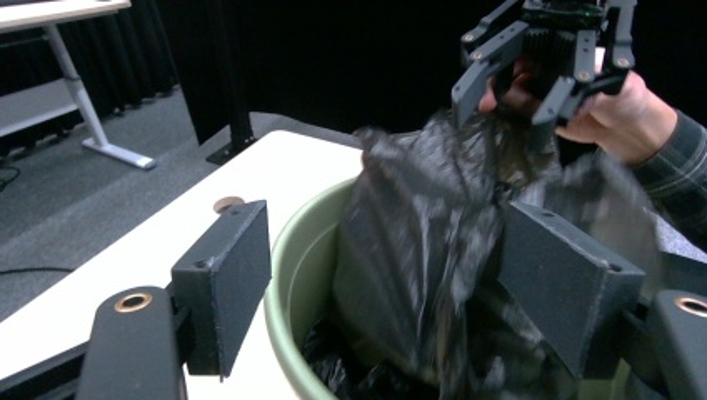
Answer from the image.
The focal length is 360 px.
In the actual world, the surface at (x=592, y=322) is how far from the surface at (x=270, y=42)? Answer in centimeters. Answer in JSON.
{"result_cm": 155}
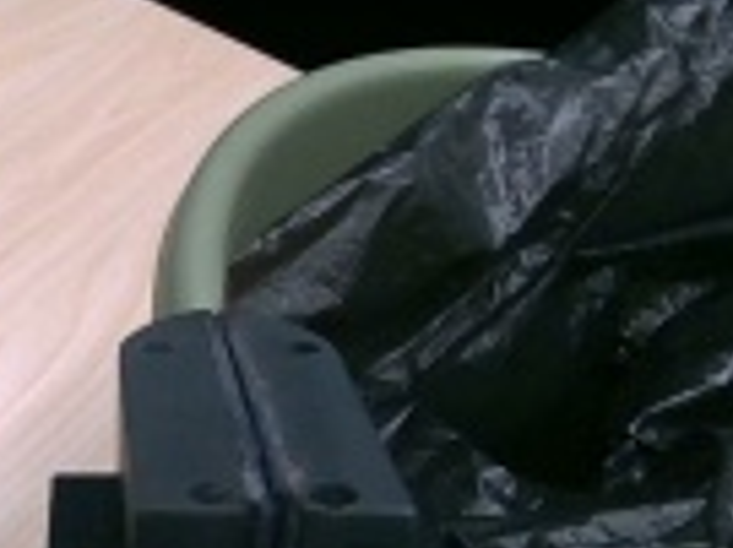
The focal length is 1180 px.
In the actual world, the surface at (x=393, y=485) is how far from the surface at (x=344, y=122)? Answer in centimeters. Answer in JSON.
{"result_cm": 16}
